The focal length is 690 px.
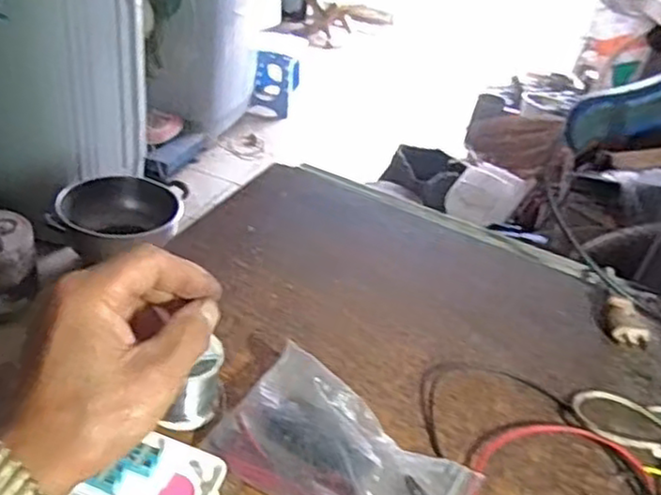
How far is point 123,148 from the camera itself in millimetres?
2049

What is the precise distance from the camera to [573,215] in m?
2.086

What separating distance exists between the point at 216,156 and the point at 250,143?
0.660 feet

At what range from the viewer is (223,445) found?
427mm

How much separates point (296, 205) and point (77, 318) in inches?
16.95

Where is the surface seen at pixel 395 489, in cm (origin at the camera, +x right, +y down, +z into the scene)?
(3.9, 15.3, 42.1)

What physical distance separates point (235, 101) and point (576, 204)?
4.361 feet

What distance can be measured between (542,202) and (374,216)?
1566 millimetres

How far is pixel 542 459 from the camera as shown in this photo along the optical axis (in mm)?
489

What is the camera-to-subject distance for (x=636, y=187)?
194.0cm

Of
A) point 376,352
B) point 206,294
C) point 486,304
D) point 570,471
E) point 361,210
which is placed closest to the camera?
point 206,294

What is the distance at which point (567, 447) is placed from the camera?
50.4 centimetres

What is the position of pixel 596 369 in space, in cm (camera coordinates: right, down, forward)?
(21.6, 10.4, 58.7)

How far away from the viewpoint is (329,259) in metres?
0.659

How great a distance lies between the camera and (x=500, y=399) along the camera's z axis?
52.8 cm

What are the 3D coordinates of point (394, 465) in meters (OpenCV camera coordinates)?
(0.040, 0.141, 0.434)

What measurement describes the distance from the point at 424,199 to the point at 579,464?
172.9 cm

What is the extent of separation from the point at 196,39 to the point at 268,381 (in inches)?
82.28

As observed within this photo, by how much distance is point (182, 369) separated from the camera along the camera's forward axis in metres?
0.318

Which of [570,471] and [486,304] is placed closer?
[570,471]

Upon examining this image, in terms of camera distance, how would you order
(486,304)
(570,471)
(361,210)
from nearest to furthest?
(570,471), (486,304), (361,210)

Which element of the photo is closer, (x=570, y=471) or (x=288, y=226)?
(x=570, y=471)
